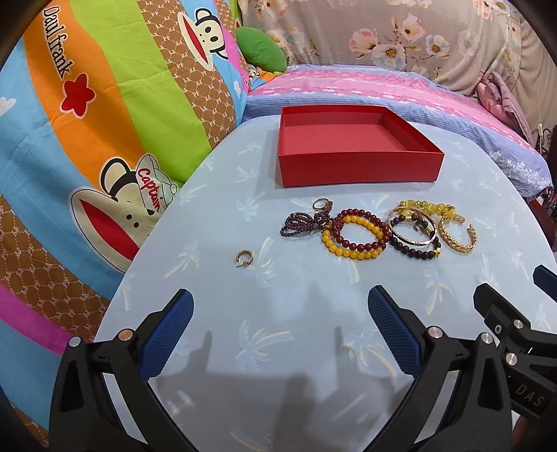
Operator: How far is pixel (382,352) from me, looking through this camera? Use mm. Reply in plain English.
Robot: Approximately 133 mm.
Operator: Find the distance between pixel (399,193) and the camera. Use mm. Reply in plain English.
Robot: The camera is 253 mm from pixel (399,193).
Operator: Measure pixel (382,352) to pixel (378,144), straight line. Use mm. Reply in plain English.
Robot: About 350 mm apart.
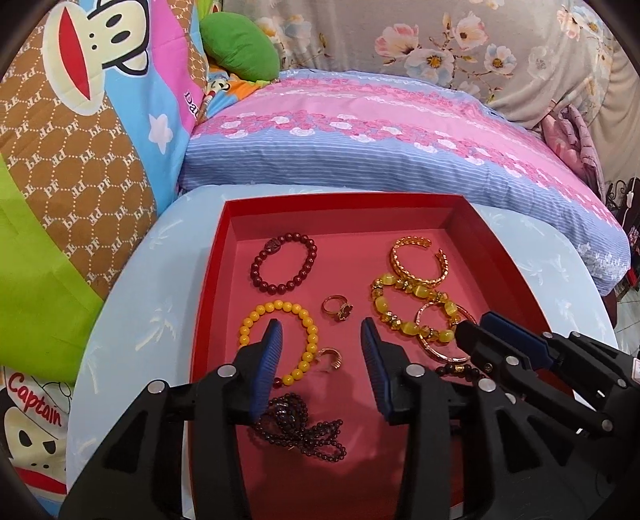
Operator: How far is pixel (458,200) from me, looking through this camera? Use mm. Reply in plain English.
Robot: Approximately 226 mm.
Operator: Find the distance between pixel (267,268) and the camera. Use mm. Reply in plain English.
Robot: The camera is 213 mm from pixel (267,268).
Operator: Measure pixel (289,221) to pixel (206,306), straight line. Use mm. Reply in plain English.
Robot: About 115 mm apart.
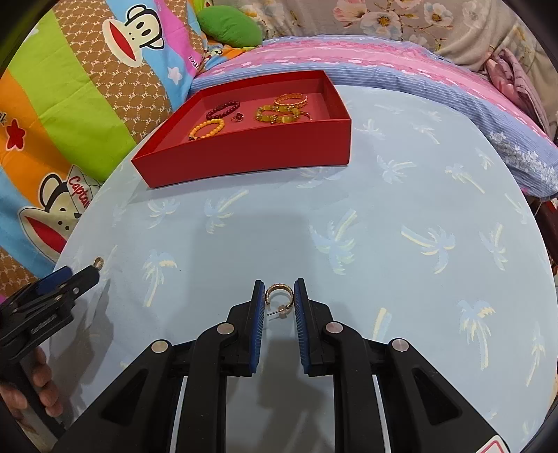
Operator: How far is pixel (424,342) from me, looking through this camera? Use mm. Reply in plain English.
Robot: Approximately 102 mm.
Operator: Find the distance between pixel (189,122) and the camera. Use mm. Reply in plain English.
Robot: The camera is 310 mm from pixel (189,122).
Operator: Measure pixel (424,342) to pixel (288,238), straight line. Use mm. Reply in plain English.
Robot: About 124 mm apart.
